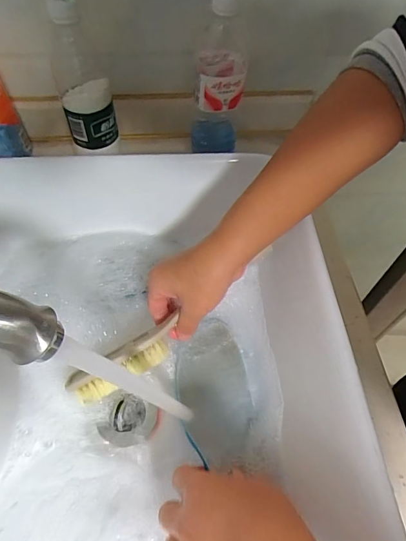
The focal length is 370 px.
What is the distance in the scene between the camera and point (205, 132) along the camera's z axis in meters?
0.513

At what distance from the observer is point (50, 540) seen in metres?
0.294

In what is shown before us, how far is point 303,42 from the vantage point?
0.506 metres

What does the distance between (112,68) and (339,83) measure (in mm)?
364

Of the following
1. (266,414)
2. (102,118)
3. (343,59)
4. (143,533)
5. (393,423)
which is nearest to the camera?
(143,533)

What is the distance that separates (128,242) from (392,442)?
338 millimetres

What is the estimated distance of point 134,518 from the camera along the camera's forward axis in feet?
0.973

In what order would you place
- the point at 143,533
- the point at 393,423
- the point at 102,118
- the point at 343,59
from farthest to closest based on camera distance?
the point at 343,59
the point at 102,118
the point at 393,423
the point at 143,533

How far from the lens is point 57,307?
0.373 m

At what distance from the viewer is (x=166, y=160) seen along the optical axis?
0.391 metres

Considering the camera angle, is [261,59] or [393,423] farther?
[261,59]

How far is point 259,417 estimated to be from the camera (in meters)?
0.342

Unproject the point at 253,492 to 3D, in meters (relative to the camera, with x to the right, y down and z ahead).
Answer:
(0.032, 0.138, 0.233)

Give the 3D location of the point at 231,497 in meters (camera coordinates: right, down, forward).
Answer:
(0.017, 0.138, 0.228)

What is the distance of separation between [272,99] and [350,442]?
19.16 inches

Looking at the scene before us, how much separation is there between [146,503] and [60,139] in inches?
20.03

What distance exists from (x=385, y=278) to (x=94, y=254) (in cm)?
47.6

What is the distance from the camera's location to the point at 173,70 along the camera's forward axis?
21.07 inches

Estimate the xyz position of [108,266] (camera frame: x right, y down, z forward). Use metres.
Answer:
(-0.101, -0.004, 0.395)

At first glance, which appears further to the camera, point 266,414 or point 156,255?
point 156,255

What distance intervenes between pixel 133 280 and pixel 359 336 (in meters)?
0.263

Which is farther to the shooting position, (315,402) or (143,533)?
(315,402)

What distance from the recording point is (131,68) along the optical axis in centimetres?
53.4
